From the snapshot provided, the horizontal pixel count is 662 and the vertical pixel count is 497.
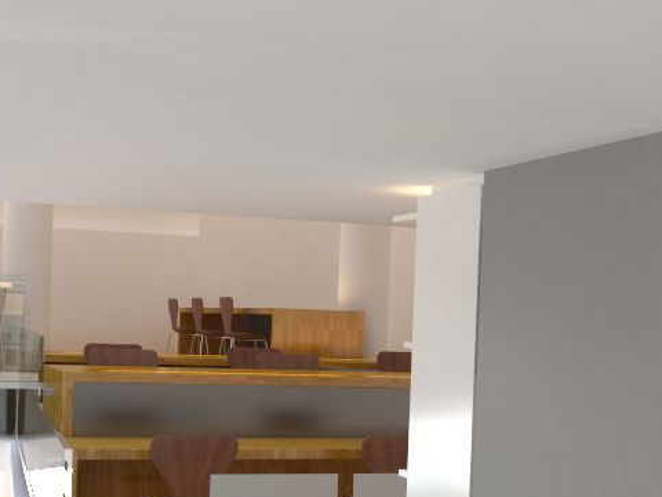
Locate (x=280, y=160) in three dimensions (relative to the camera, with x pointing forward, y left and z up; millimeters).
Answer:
(2720, 112, 192)

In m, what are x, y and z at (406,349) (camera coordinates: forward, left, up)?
(13.30, -0.82, -1.11)

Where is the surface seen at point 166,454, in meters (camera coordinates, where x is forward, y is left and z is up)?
(5.16, 0.70, -0.88)

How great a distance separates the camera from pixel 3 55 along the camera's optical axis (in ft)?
5.60

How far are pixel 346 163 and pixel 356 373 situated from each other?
4.22 metres

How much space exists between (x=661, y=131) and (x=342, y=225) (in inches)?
325

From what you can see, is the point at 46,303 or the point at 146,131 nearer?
the point at 146,131

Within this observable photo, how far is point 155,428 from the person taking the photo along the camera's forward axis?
595 cm

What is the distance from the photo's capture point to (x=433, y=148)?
2.46m

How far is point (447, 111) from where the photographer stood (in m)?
2.03

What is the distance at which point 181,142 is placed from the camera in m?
2.49

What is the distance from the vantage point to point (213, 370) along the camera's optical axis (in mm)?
6523

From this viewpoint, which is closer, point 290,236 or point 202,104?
point 202,104

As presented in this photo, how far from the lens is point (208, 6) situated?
1405 mm

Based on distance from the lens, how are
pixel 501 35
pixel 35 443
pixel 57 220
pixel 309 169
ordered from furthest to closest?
1. pixel 57 220
2. pixel 35 443
3. pixel 309 169
4. pixel 501 35

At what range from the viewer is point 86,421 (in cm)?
583

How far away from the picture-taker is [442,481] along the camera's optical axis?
114 inches

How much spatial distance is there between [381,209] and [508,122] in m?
1.66

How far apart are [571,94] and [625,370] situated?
1.96ft

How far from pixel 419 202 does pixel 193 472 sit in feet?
8.19

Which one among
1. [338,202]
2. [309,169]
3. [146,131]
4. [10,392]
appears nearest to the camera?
[146,131]

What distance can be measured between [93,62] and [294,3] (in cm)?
46

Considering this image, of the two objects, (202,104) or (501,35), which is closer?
(501,35)
